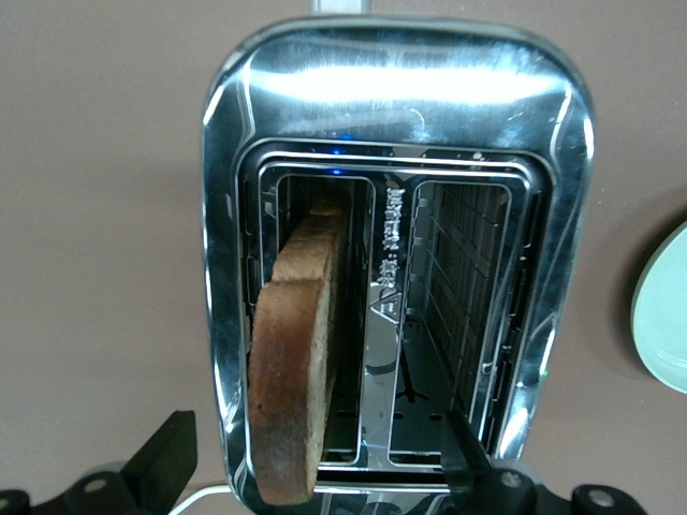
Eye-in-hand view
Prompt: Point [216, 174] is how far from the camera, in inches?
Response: 6.1in.

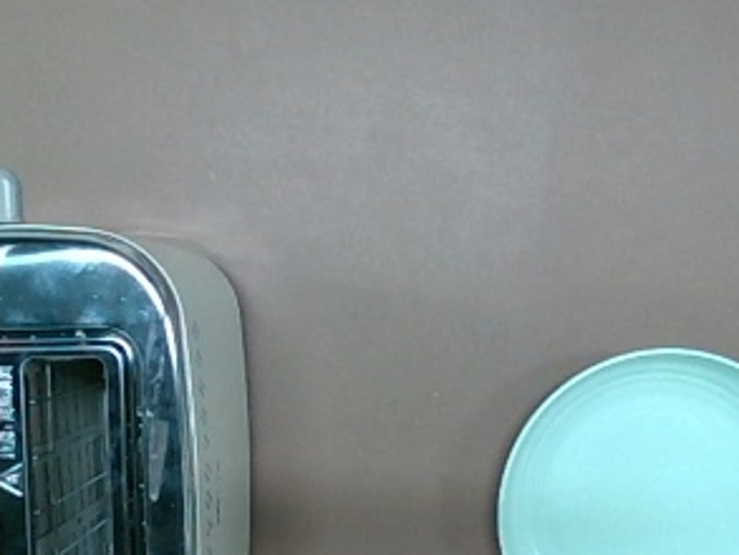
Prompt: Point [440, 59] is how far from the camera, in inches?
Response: 23.2in.

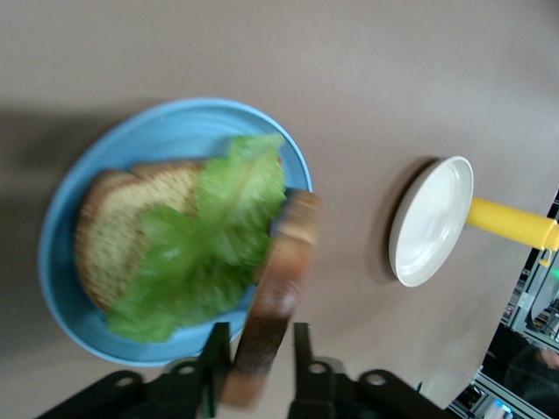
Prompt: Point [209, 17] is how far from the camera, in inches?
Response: 8.4in.

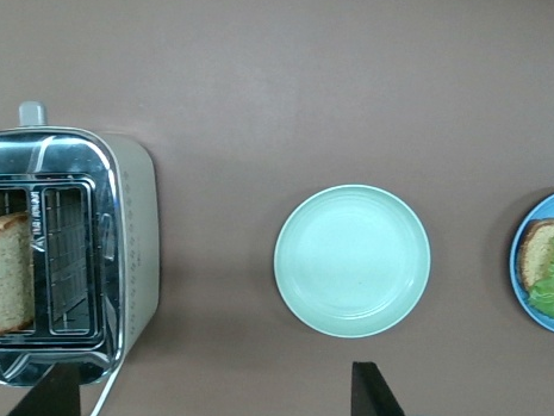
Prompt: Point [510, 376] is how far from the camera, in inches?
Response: 25.3in.

